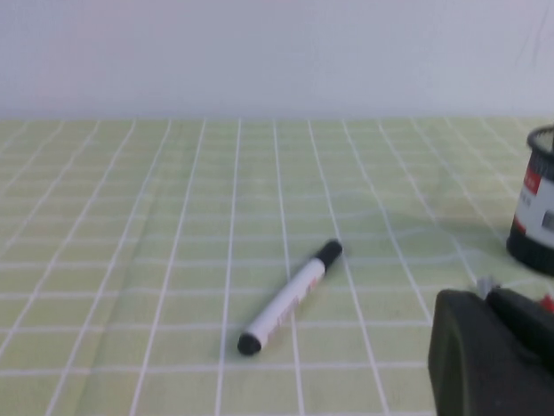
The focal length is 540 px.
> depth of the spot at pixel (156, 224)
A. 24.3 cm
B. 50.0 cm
B
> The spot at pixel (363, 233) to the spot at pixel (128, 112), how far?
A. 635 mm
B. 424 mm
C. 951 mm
B
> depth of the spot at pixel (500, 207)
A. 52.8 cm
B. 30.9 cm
A
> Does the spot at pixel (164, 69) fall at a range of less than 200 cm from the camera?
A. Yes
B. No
A
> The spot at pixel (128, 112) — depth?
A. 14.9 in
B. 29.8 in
B
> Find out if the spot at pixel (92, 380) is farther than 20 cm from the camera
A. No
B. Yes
B
